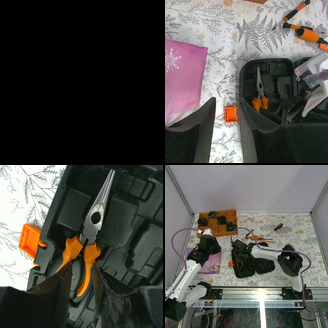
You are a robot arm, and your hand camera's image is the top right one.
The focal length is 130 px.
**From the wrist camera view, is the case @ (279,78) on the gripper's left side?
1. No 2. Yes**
1

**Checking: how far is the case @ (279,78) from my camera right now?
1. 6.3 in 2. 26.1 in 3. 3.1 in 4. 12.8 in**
4

